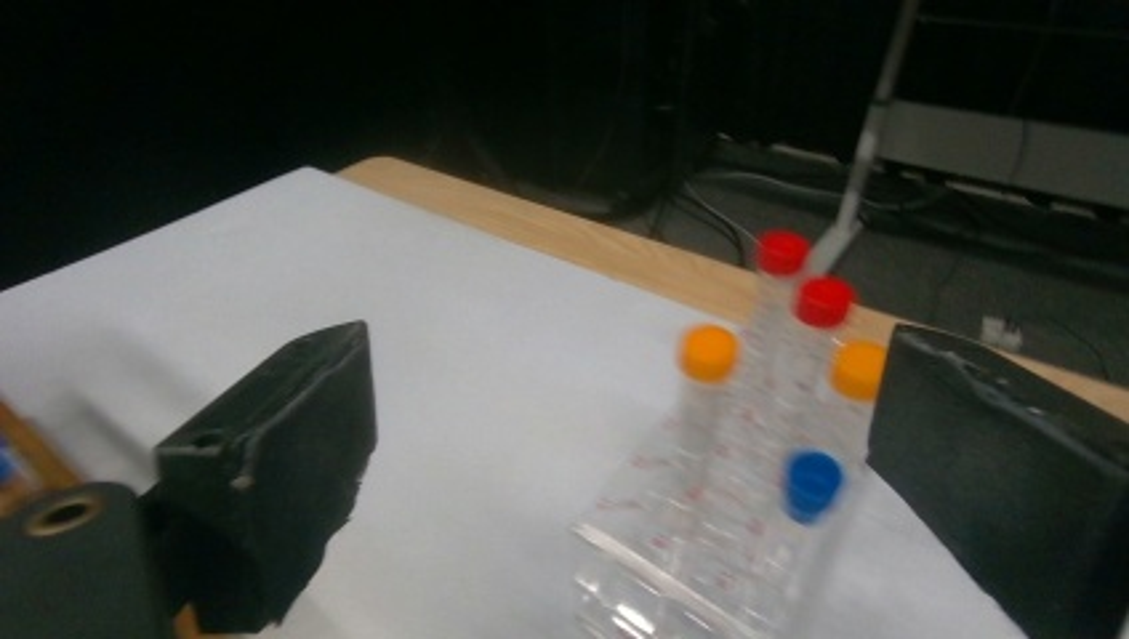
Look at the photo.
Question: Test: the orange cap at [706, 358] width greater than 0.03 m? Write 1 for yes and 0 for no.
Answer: 0

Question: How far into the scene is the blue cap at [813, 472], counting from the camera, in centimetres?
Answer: About 17 cm.

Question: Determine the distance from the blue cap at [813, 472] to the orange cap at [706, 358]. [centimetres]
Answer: Roughly 5 cm.

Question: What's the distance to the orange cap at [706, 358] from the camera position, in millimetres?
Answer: Maybe 202 mm.

